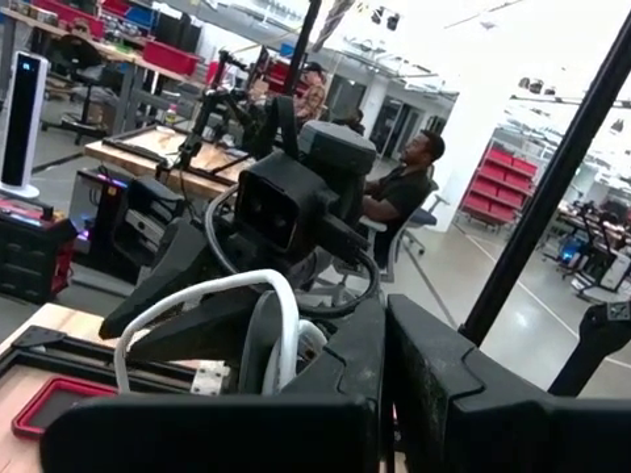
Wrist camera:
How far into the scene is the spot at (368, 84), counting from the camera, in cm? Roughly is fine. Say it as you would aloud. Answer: Five hundred twenty-five centimetres
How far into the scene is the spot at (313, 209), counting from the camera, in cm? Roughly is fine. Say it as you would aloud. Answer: Twenty-seven centimetres
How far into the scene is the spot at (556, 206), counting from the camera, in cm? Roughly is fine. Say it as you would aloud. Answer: Sixty-six centimetres
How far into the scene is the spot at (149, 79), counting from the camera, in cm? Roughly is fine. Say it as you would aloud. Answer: Four hundred seventy-four centimetres
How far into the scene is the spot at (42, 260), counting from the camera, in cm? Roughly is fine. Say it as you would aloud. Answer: Two hundred one centimetres
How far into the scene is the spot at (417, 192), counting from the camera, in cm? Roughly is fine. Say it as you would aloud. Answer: Two hundred sixty centimetres
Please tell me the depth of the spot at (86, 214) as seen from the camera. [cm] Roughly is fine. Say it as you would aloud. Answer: Two hundred forty-seven centimetres
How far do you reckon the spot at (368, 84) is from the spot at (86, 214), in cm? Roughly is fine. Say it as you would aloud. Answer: Three hundred eighty-two centimetres
